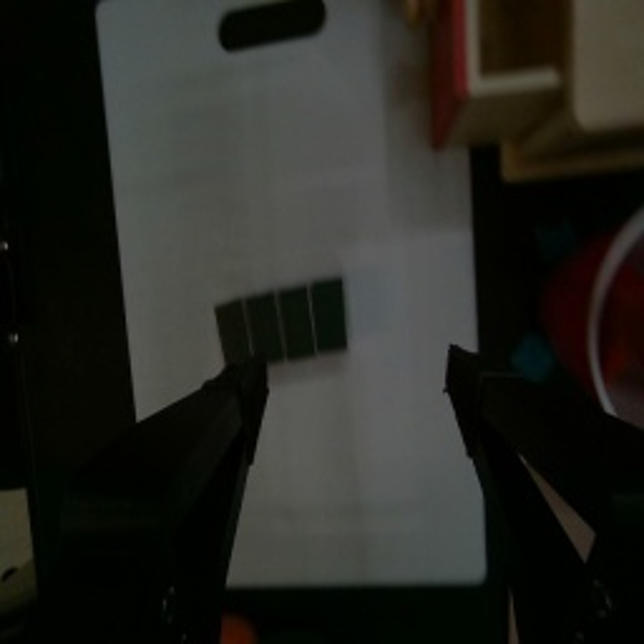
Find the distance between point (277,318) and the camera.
It's 25.5 cm away.
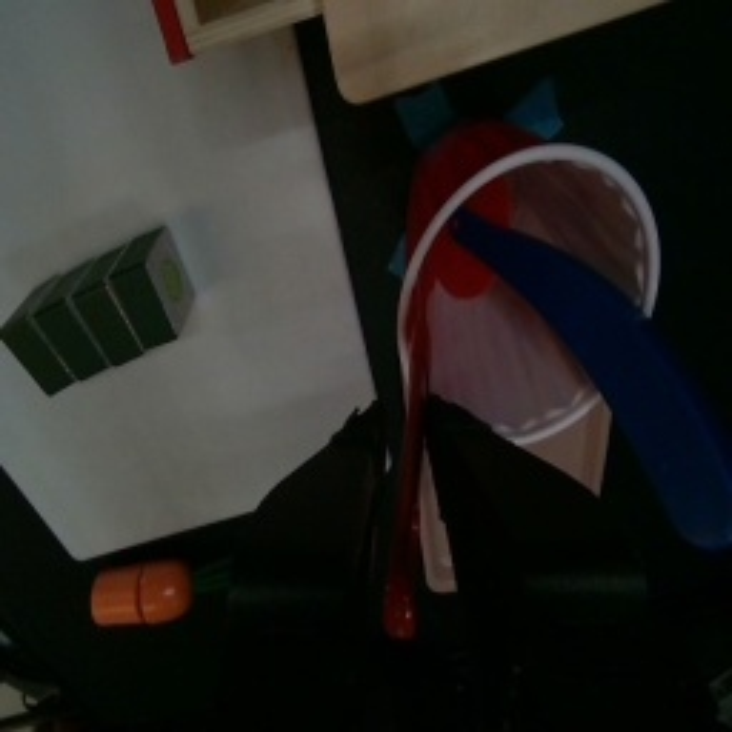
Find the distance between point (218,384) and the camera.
It's 30.5 cm away.
